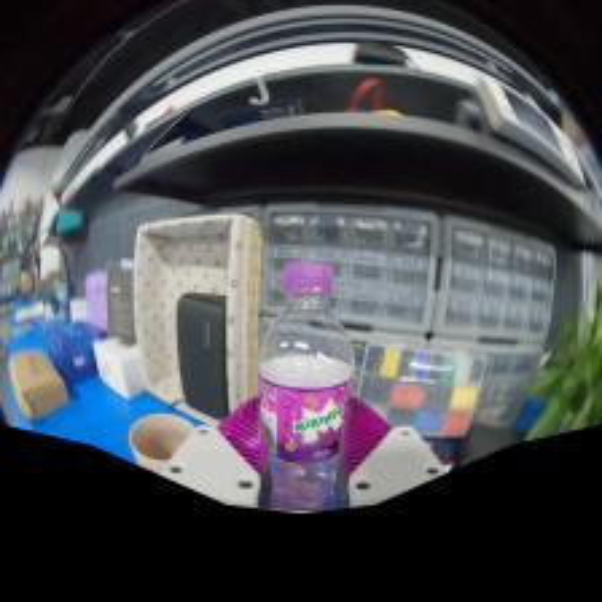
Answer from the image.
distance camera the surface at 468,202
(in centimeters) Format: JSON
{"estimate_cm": 35.2}
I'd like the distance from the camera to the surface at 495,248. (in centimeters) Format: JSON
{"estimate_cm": 26.1}
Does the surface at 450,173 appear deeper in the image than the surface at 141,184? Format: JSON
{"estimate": false}
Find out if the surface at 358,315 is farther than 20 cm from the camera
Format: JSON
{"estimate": true}
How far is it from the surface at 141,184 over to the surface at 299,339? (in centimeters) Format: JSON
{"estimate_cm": 47.5}
